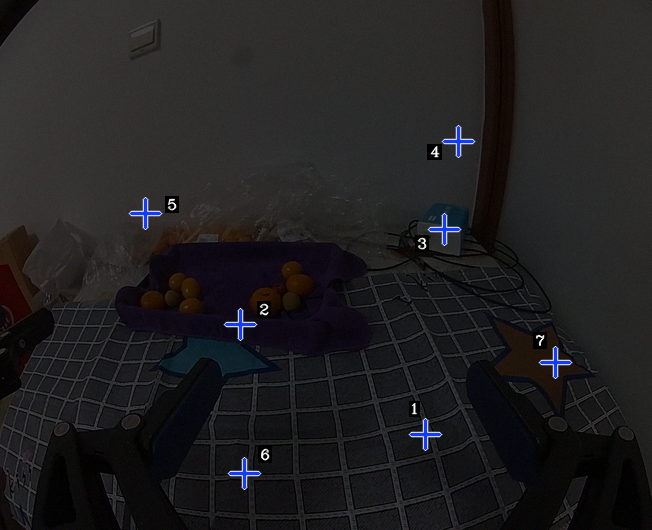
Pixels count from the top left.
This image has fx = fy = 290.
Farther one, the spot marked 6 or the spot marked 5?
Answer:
The spot marked 5
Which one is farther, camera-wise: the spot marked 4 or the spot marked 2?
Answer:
The spot marked 4
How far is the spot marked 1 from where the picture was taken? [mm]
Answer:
228 mm
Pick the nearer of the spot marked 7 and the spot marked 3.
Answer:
The spot marked 7
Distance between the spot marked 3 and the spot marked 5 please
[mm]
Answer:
703 mm
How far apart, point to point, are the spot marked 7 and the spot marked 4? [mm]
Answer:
522 mm
